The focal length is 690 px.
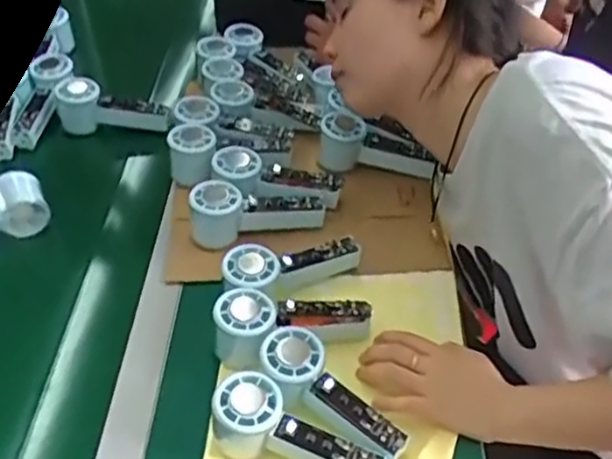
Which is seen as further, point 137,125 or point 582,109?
point 137,125

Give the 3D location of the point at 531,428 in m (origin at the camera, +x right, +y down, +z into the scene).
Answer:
(0.191, 0.169, 0.583)

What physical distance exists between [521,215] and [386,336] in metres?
0.181

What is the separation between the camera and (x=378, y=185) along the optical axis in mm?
844

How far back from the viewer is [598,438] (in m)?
0.544

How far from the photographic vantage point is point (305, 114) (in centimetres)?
89.6

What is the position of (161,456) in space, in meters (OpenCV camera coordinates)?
(-0.124, 0.195, 0.600)

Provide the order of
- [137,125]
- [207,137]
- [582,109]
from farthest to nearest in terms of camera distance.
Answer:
1. [137,125]
2. [207,137]
3. [582,109]

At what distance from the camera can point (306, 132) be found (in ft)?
2.891

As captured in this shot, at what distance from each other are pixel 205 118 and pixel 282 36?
0.268 meters

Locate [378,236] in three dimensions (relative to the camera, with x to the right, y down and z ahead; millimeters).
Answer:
(84, 9, 801)

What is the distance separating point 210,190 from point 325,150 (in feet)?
0.531

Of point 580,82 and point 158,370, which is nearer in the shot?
point 580,82

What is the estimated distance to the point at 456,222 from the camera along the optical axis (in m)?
0.751

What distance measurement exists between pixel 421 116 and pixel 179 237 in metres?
0.297

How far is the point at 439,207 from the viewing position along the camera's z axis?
31.21 inches

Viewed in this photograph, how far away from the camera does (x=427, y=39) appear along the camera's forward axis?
0.669 metres

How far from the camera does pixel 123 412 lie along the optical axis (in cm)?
64.3

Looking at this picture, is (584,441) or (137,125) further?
(137,125)

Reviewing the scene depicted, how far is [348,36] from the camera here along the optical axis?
74.3cm

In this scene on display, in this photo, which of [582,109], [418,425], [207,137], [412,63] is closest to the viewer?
[582,109]

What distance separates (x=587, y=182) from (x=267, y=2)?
659 millimetres

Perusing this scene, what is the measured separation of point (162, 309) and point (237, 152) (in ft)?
0.663
